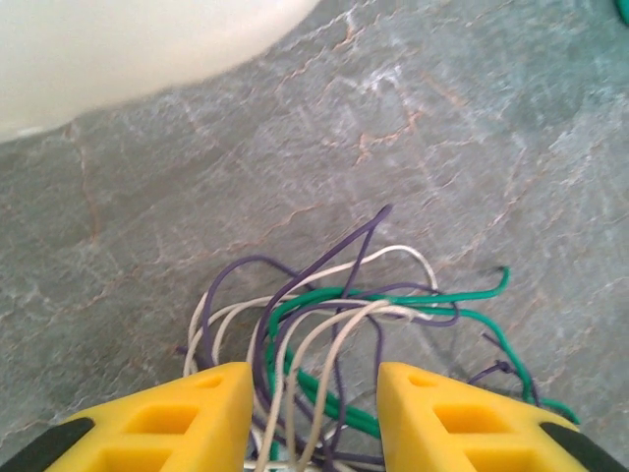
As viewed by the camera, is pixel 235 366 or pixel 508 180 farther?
pixel 508 180

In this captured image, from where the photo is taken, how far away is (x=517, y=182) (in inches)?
8.10

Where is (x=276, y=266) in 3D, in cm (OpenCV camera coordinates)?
(-1.2, 1.1, 14.5)

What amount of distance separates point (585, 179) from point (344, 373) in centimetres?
19.3

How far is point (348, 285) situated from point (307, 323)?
23 millimetres

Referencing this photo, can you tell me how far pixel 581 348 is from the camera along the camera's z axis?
21.2cm

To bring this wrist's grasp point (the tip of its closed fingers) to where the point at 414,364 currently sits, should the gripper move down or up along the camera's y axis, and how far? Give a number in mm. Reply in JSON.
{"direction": "down", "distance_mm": 20}

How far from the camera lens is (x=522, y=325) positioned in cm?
19.5

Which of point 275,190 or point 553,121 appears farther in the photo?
point 553,121

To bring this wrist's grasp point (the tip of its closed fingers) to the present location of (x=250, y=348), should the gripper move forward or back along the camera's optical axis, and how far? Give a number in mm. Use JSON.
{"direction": "forward", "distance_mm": 44}

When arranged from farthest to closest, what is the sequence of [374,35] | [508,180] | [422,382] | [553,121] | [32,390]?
[553,121], [508,180], [374,35], [32,390], [422,382]

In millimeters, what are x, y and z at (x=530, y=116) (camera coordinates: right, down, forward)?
(125, -68, 217)

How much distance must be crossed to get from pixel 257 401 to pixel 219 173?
0.269 ft

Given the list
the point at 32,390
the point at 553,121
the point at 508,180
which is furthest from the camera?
the point at 553,121

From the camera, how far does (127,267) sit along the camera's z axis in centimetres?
12.4

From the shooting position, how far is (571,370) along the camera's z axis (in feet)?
0.678

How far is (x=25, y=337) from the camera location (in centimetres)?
11.1

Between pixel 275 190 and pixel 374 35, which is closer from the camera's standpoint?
pixel 275 190

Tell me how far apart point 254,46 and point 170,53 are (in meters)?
0.033

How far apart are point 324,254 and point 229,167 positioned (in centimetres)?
4.9

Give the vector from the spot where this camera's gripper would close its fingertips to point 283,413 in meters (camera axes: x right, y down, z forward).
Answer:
(-0.011, 0.029, 0.045)

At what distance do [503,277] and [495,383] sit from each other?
51 millimetres

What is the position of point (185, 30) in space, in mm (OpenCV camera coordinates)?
(-46, -75, 141)

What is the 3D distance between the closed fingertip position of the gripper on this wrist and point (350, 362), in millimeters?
63

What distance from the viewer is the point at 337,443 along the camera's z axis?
0.482 feet

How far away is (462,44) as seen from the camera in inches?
7.88

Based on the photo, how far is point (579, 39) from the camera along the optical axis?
0.804ft
